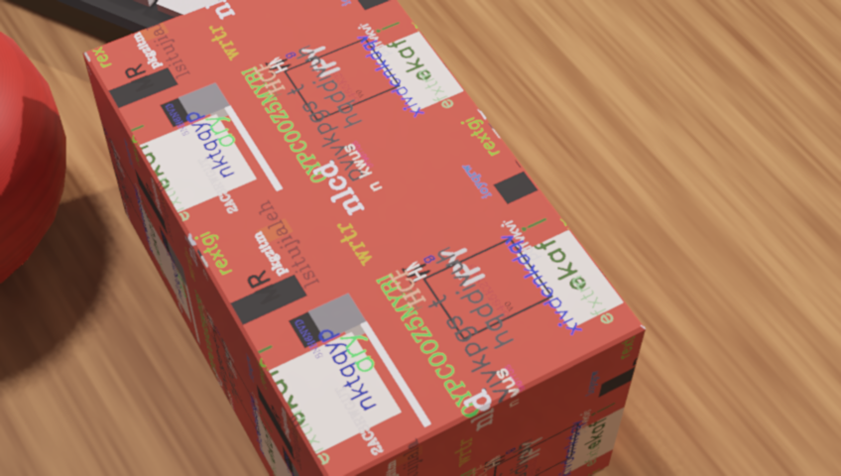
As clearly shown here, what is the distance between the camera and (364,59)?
14.06 inches

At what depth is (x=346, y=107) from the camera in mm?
348

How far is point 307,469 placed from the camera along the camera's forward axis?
0.308 m

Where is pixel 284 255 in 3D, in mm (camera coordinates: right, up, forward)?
(-31, -4, 323)

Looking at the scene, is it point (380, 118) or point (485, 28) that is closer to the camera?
point (380, 118)

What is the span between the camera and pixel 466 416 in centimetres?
30.1

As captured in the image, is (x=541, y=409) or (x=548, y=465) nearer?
(x=541, y=409)

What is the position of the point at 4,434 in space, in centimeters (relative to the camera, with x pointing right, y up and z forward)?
(-10.8, -5.1, 37.4)

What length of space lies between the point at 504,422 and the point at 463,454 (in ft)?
0.038

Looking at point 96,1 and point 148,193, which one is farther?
point 96,1

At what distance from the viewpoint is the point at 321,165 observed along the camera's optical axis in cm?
33.8

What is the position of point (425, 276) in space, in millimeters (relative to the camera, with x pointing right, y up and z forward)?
(1, -9, 321)

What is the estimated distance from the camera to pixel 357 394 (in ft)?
0.995

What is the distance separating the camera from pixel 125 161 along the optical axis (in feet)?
1.209

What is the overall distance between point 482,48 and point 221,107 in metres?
0.128

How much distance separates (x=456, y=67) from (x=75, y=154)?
4.69 inches

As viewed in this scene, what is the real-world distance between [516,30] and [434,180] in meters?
0.135

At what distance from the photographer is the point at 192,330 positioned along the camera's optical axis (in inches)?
15.19

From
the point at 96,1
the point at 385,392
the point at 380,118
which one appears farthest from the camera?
the point at 96,1

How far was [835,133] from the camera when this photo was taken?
1.427 ft

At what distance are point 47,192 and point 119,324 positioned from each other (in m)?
0.045

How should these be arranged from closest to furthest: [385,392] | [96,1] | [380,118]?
[385,392]
[380,118]
[96,1]
